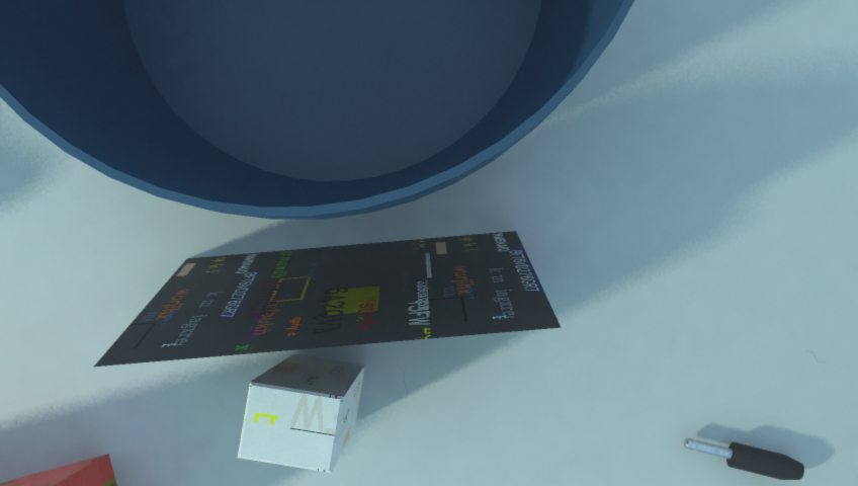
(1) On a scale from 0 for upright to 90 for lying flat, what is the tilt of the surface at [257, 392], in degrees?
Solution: 90
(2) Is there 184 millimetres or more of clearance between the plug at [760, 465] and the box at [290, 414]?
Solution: nope
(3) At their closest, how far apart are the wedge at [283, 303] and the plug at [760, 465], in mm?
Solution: 77
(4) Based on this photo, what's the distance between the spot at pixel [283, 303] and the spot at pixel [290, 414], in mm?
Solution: 38
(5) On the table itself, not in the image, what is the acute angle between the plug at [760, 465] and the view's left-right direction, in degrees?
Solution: 14
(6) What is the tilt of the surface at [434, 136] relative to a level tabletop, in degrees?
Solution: 0
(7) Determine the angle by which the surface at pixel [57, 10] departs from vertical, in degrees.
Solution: 12
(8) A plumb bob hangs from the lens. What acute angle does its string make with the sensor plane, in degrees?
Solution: 88
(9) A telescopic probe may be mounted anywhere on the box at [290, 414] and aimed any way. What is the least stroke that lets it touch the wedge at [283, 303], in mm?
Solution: 9
